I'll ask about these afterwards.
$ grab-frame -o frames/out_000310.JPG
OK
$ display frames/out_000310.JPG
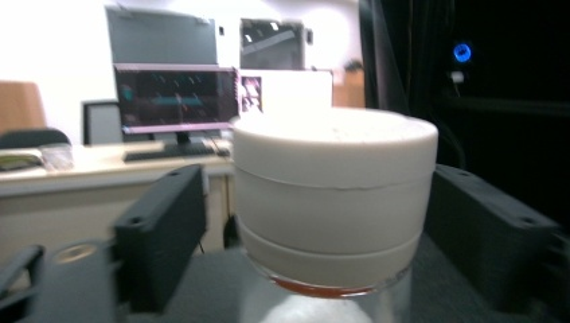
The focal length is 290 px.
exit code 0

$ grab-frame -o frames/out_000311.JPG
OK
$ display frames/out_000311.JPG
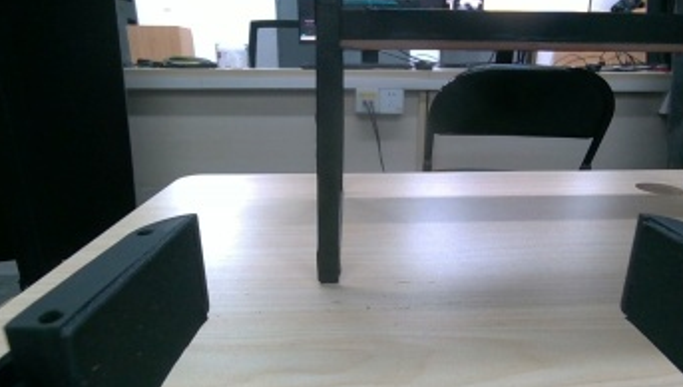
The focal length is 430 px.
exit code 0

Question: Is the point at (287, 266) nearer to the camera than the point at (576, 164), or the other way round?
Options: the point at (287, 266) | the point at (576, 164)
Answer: the point at (287, 266)

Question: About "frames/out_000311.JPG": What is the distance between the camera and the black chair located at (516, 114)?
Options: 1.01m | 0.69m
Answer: 1.01m

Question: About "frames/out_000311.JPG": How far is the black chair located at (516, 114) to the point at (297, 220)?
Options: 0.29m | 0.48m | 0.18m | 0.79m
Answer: 0.79m

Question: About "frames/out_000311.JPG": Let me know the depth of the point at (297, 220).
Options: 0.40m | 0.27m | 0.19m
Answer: 0.40m

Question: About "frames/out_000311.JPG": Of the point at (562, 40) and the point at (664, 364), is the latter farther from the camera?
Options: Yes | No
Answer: No

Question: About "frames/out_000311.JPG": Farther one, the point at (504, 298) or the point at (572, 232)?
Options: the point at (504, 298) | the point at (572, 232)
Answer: the point at (572, 232)

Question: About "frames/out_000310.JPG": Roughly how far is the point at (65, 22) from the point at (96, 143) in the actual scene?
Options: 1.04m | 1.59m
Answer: 1.59m

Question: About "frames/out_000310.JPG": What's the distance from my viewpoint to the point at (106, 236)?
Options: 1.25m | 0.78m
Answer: 1.25m

